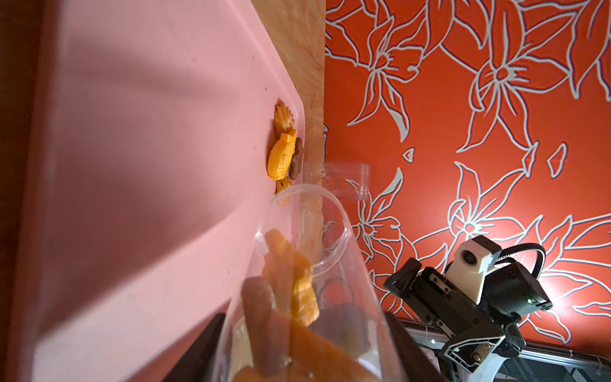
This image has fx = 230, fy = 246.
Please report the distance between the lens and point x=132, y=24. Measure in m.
The depth is 0.095 m.

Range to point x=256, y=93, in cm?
21.5 cm from the camera.

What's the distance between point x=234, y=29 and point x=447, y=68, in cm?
Looks like 65.8 cm.

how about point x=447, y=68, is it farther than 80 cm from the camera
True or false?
False.

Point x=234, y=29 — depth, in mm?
About 172 mm from the camera.

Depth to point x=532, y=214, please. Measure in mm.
I'd estimate 680 mm.

